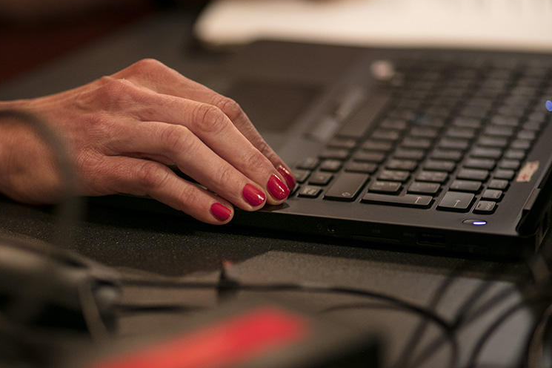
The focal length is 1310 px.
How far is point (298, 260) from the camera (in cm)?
62.5
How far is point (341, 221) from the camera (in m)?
0.634
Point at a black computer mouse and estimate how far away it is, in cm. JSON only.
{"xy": [0, 283], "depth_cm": 54.4}
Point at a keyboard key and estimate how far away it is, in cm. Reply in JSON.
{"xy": [398, 199], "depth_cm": 64.6}
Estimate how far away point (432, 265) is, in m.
0.613
